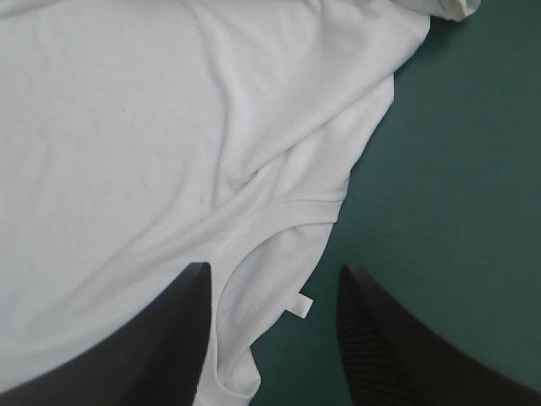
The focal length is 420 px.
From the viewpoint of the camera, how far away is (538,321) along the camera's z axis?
29.5 cm

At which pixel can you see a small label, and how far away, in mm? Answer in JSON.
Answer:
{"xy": [303, 304], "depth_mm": 315}

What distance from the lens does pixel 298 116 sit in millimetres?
341

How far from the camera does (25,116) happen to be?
0.381 m

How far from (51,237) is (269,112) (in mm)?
211

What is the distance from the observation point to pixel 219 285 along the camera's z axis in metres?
0.325

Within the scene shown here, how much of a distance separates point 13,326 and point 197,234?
6.67 inches

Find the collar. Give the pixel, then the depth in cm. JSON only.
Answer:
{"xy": [279, 207], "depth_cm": 32.9}

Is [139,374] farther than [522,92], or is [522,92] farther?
[522,92]

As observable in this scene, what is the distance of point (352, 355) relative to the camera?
10.4 cm

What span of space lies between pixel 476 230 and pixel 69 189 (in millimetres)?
330

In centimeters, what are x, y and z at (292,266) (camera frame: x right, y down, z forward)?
(1.8, 6.4, 32.1)

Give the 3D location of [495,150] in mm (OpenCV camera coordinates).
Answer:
(173, -25, 322)

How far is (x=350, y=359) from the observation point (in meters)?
0.106

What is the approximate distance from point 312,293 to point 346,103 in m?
0.151

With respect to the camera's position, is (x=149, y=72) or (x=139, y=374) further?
(x=149, y=72)

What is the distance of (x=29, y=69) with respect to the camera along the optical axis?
390 millimetres

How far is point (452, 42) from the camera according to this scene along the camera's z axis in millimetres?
343

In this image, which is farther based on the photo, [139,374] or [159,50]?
[159,50]
